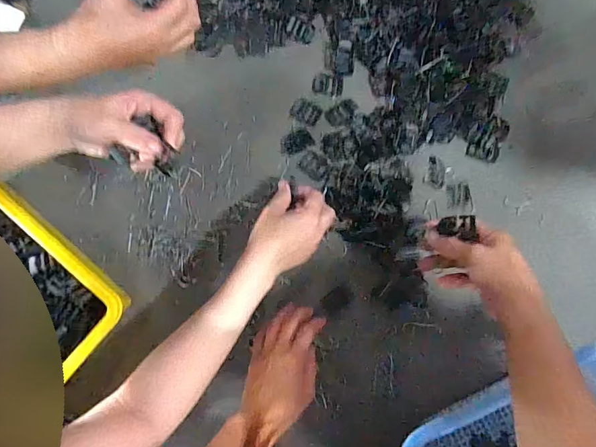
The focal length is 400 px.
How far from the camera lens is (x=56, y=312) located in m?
0.48

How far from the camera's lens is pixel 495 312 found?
1.164 feet

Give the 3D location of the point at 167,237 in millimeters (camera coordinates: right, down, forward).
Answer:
(-174, 19, 533)

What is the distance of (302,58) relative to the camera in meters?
0.54

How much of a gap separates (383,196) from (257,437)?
1.027 feet

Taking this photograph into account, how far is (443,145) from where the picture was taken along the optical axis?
0.52 metres

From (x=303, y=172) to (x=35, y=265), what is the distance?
13.40 inches

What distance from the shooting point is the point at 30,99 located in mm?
440

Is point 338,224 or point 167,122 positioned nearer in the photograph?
point 167,122

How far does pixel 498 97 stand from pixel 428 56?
0.346ft

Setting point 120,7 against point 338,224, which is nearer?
point 120,7

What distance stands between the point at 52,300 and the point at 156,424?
209 millimetres

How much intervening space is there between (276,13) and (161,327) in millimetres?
443

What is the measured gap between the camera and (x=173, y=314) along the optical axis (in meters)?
0.51

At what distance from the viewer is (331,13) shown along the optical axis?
54.0 centimetres

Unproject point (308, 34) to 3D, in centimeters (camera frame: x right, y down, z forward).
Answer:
(1.4, -25.6, 54.3)

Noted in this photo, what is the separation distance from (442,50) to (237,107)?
10.97 inches

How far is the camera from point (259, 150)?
53.8 centimetres

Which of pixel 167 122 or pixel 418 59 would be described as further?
pixel 418 59

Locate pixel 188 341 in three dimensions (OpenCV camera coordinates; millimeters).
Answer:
(-113, 122, 412)

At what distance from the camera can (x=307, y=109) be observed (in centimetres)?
53.6
